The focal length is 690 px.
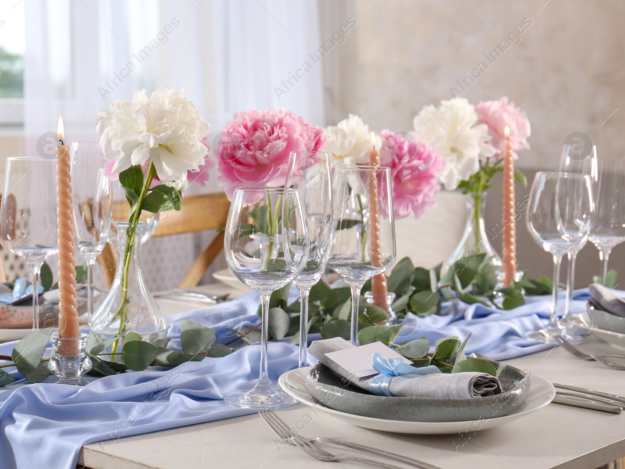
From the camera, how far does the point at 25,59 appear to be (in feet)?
8.14

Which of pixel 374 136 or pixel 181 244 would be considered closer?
pixel 374 136

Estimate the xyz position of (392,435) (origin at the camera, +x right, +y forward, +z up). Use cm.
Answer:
(7, 65, -19)

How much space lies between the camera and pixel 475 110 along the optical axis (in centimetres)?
145

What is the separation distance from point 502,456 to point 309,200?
329mm

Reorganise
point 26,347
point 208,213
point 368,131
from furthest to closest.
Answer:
1. point 208,213
2. point 368,131
3. point 26,347

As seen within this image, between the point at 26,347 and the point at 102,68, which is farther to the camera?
the point at 102,68

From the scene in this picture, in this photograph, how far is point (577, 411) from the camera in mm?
733

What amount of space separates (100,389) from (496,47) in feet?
8.82

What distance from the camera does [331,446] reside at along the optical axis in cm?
61

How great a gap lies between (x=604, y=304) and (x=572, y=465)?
539 mm

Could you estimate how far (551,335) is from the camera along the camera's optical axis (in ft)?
3.54

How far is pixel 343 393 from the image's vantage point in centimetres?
64

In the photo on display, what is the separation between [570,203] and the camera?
3.59ft

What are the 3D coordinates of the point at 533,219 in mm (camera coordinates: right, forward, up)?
(356, 1118, 23)

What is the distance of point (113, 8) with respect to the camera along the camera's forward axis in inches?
107

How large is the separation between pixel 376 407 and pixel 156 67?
262 cm

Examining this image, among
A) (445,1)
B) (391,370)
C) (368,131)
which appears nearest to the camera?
(391,370)

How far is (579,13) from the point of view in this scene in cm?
267

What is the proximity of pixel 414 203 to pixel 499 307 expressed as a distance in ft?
0.96

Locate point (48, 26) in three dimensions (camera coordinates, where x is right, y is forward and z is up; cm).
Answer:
(-96, 252, 75)

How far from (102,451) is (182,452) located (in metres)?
0.07

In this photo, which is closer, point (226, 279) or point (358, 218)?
point (358, 218)
